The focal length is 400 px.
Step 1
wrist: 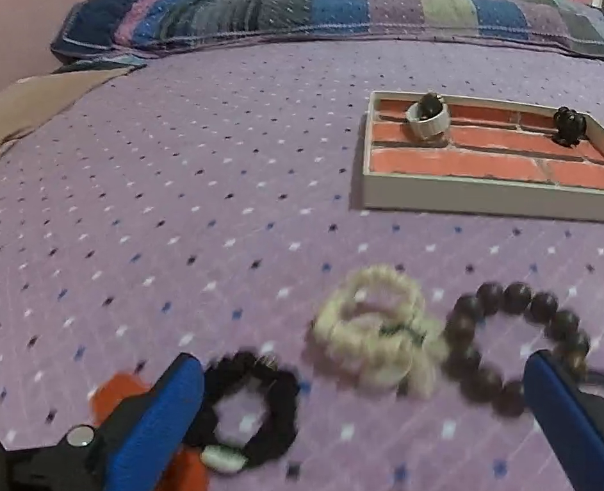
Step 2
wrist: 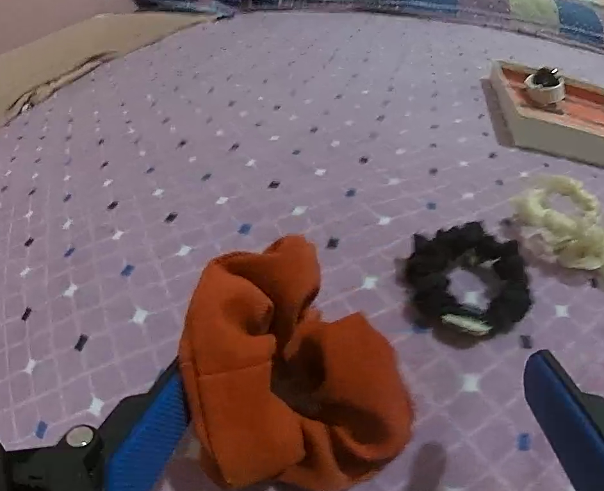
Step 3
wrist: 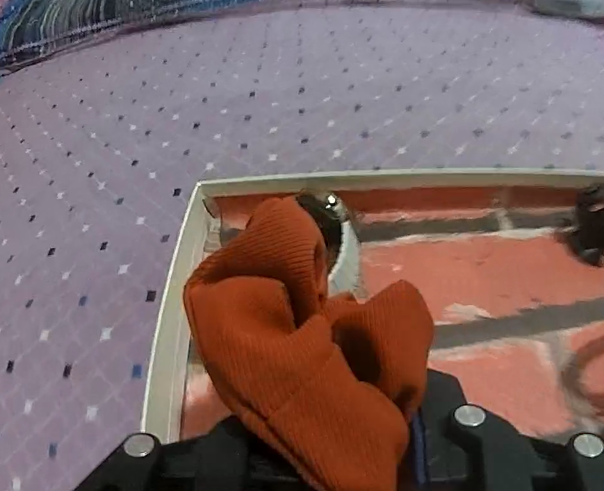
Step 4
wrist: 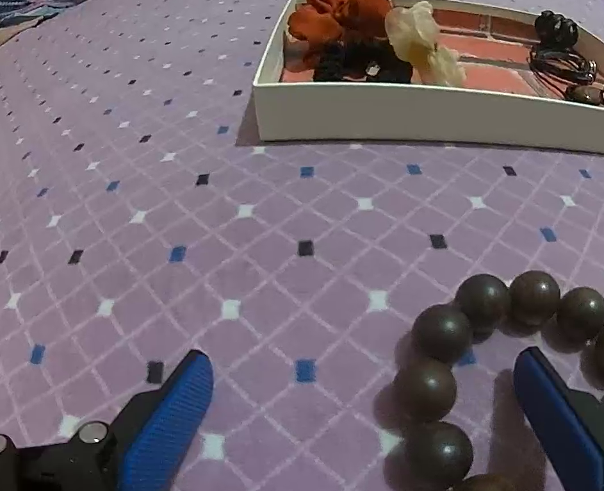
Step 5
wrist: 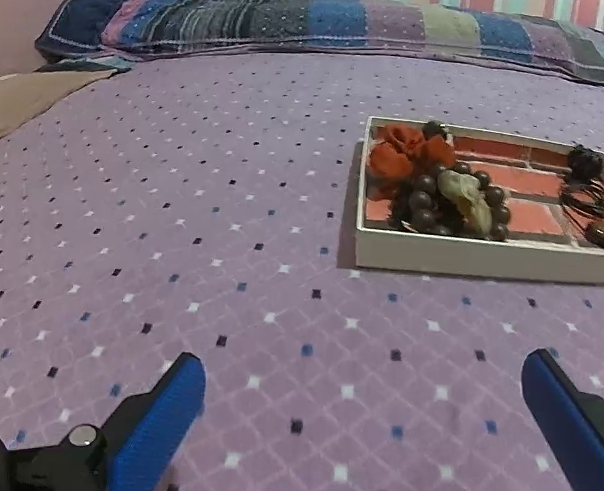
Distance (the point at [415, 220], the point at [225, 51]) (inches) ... 36
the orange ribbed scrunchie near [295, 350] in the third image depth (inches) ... 3
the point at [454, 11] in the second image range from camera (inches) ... 37
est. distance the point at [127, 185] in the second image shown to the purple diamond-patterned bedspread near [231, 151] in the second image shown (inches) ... 4
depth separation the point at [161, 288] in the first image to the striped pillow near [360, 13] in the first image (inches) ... 28
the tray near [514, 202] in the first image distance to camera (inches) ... 12
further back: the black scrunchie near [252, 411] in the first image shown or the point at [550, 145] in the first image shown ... point at [550, 145] in the first image shown
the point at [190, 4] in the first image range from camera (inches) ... 46
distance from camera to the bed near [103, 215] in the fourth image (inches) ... 7
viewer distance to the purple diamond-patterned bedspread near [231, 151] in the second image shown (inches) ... 12
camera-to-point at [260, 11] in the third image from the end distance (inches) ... 27
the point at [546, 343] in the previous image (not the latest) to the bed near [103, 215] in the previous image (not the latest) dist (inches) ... 8
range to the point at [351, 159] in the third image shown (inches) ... 12
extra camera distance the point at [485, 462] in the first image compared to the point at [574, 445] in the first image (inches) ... 4
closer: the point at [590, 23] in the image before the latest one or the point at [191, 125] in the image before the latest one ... point at [191, 125] in the image before the latest one
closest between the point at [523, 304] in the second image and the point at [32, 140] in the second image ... point at [523, 304] in the second image
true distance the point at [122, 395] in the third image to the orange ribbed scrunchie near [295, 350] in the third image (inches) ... 6
